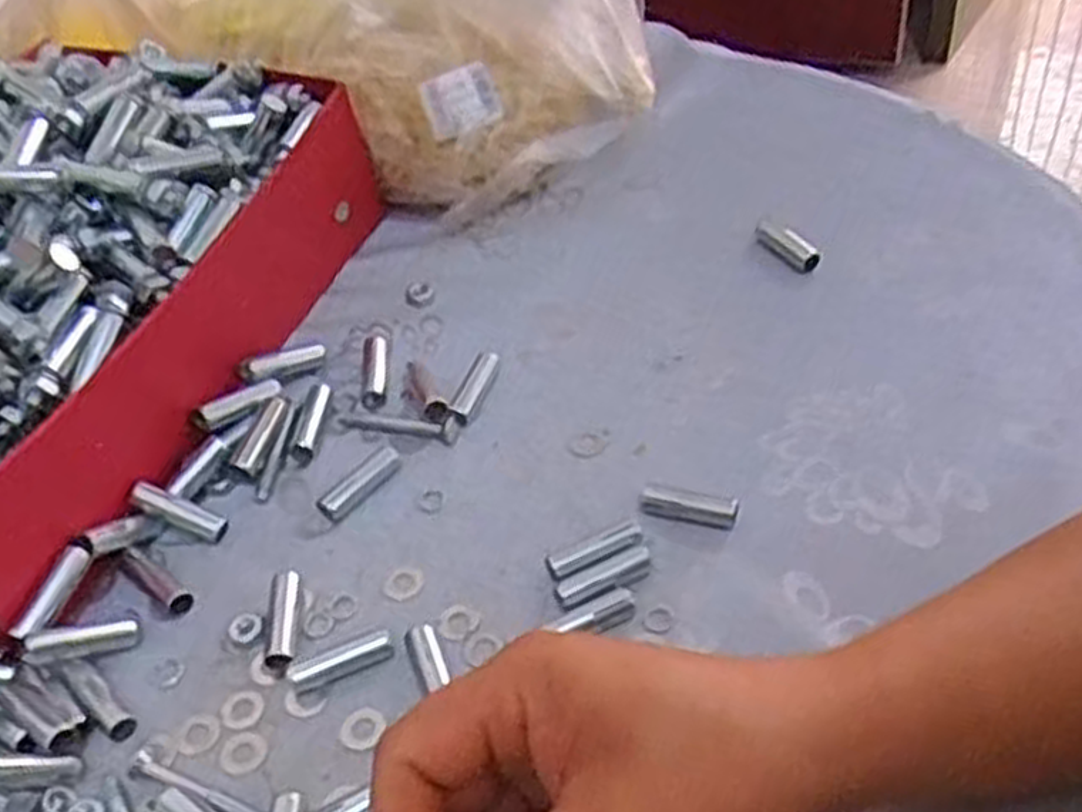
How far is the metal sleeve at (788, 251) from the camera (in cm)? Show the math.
Opposite edges: (759, 223), (817, 267)
Physical size ≈ 3.8 cm
Apparent size = sqrt((817 - 759)^2 + (267 - 223)^2) = 73 px
Focal length ≈ 1070 px
Depth = focal length * physical size / apparent size = 1070 * 3.8 / 73 = 55.7 cm
